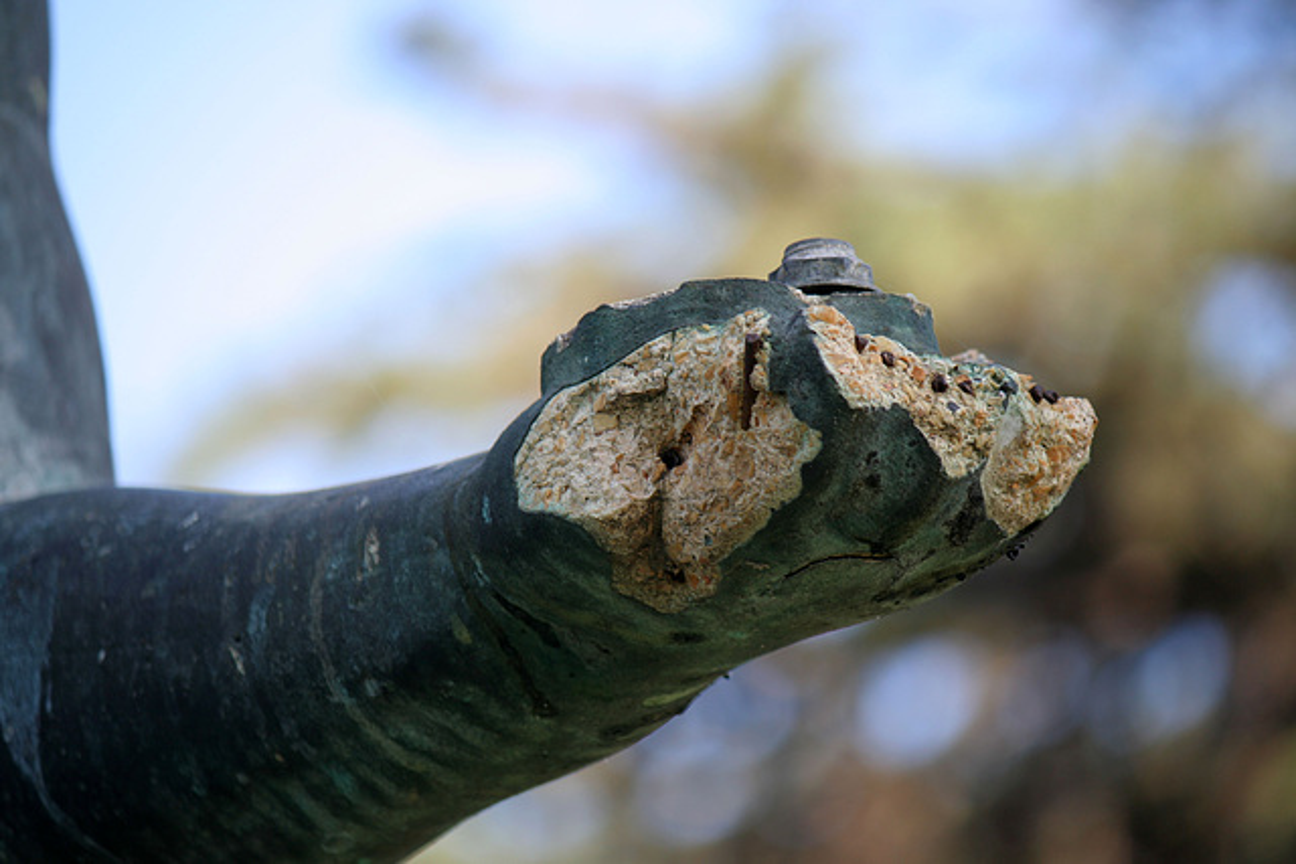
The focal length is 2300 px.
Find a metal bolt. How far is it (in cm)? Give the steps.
Pixel: (823, 268)
Edge pixels: (782, 264), (871, 274)
Span in pixels = √((871 - 782)² + (274 - 264)²) = 90 px
Real span ≈ 2.3 cm
Depth = focal length × real span / span in pixels = 2300 × 2.3 / 90 = 58.8 cm
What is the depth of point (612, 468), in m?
0.568
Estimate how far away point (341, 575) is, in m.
0.658
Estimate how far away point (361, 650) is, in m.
0.649
